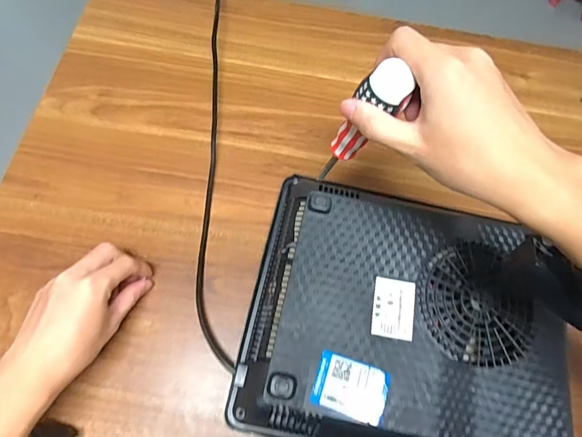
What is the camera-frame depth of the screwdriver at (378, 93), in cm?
31.1
